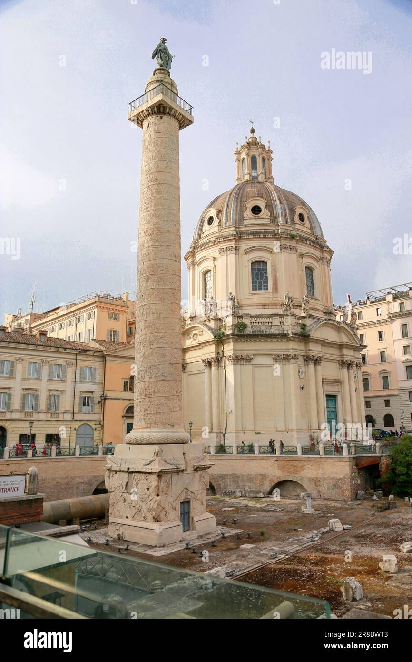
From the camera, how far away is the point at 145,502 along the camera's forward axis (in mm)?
16859

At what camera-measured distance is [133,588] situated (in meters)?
6.09

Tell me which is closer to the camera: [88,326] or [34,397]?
[34,397]

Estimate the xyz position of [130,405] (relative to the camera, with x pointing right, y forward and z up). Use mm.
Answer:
(-6682, 41781, -6598)

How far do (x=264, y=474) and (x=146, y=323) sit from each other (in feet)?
50.9

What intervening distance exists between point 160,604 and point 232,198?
125 feet

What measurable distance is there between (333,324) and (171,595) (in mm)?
34061

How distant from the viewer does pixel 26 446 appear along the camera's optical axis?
32.7 metres

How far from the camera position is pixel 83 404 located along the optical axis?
39.0 meters

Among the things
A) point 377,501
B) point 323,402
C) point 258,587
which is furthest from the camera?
point 323,402

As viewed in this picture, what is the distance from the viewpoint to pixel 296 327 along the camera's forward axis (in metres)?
35.6

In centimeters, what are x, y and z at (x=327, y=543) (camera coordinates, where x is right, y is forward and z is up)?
(427, 1655, -746)

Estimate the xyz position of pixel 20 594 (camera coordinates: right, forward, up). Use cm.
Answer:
(-259, 658, -368)

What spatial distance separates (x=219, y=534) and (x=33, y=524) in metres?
6.85

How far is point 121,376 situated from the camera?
41.7 meters

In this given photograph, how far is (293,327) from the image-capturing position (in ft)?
115

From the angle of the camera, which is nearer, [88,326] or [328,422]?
[328,422]

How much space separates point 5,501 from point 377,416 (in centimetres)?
4600

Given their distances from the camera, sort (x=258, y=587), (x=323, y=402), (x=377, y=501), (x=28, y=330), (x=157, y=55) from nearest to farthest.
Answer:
1. (x=258, y=587)
2. (x=157, y=55)
3. (x=377, y=501)
4. (x=323, y=402)
5. (x=28, y=330)

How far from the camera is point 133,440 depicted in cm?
1780

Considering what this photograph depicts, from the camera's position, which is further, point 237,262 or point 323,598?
point 237,262

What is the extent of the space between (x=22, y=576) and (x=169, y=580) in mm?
2467

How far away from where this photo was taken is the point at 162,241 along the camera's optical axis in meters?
19.0
